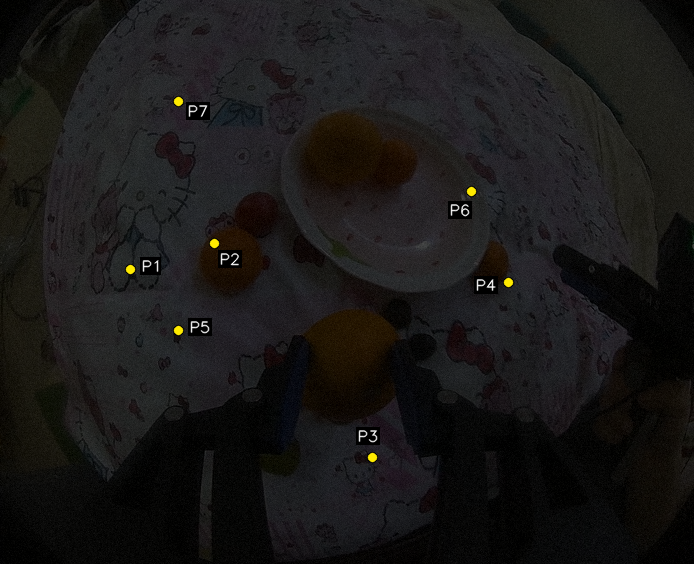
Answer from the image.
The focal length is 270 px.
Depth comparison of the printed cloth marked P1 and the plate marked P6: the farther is the plate.
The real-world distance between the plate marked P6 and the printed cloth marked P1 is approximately 31 centimeters.
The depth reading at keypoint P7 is 17 centimeters.
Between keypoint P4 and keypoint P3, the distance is 22 centimeters.
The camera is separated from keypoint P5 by 15 centimeters.
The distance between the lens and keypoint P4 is 25 centimeters.
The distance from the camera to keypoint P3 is 16 centimeters.
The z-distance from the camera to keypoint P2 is 15 centimeters.
